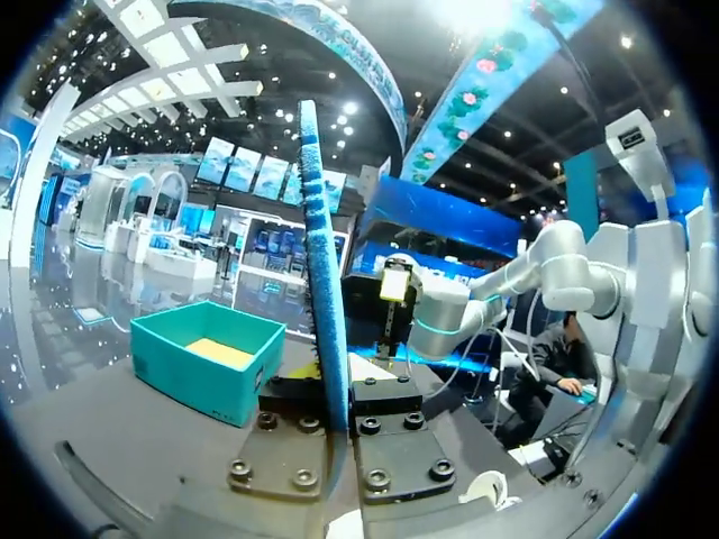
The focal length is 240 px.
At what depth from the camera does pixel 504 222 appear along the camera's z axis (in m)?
2.643

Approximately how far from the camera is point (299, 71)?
371.6 centimetres

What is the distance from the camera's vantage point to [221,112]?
16.431ft

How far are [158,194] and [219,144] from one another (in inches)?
106.13

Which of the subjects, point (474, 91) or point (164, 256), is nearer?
point (474, 91)

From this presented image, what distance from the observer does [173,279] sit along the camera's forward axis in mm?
4160

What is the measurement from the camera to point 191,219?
5.637m

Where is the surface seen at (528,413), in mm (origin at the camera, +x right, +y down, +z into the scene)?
(1123, 923, 982)

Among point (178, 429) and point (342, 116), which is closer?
point (178, 429)

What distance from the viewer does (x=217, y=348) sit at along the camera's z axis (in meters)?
0.651

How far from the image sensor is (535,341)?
1131 mm

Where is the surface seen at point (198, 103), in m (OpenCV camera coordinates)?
(-4.205, -4.517, 4.278)

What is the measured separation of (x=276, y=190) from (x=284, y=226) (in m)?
1.154

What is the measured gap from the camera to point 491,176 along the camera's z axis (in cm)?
558.5

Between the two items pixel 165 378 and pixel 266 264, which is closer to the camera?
pixel 165 378

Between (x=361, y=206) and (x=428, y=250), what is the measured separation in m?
4.319

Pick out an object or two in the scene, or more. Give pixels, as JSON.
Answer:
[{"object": "insole", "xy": [324, 281]}]

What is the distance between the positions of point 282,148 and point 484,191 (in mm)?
6395
